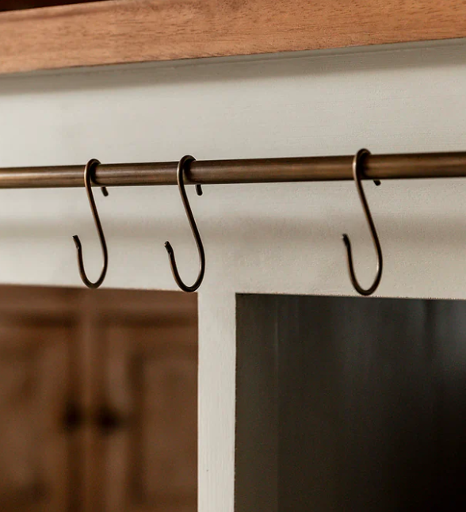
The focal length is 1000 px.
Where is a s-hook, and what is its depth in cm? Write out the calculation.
Position in the image: (372, 228)
Edges: (359, 150), (367, 295)
Apparent size = sqrt((367 - 359)^2 + (295 - 150)^2) = 145 px
Actual size ≈ 8.0 cm
Depth = focal length * actual size / apparent size = 1000 * 8.0 / 145 = 55.2 cm
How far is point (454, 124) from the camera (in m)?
0.62
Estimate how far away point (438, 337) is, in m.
0.73
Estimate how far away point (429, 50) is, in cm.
61.3
